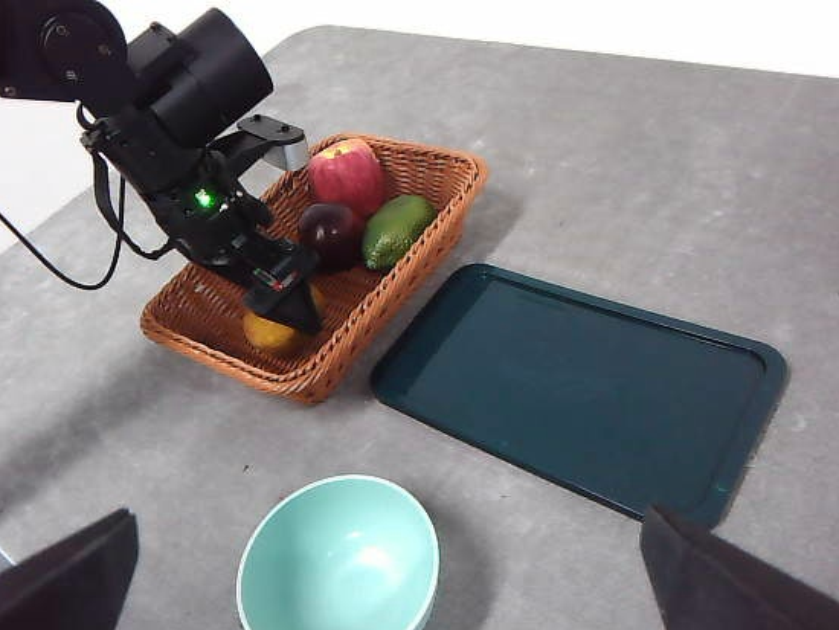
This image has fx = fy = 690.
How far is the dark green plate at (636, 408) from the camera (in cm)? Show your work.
Physical size ≈ 26.4 cm
Edges: (421, 311), (749, 452)
Size in pixels = √((749 − 421)² + (452 − 311)²) = 357 px
Depth = focal length × physical size / size in pixels = 690 × 26.4 / 357 = 51.0 cm
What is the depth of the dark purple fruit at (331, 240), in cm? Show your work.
Physical size ≈ 5.7 cm
Edges: (331, 203), (331, 270)
Size in pixels = 270 − 203 = 67 px
Depth = focal length × physical size / size in pixels = 690 × 5.7 / 67 = 58.7 cm
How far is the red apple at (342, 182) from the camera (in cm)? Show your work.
Physical size ≈ 6.9 cm
Edges: (311, 193), (382, 169)
Size in pixels = √((382 − 311)² + (193 − 169)²) = 75 px
Depth = focal length × physical size / size in pixels = 690 × 6.9 / 75 = 63.5 cm
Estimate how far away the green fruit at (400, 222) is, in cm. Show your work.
Physical size ≈ 7.2 cm
Edges: (365, 258), (424, 199)
Size in pixels = √((424 − 365)² + (258 − 199)²) = 83 px
Depth = focal length × physical size / size in pixels = 690 × 7.2 / 83 = 59.9 cm
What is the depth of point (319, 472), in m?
0.50
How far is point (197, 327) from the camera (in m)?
0.60
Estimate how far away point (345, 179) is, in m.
0.62
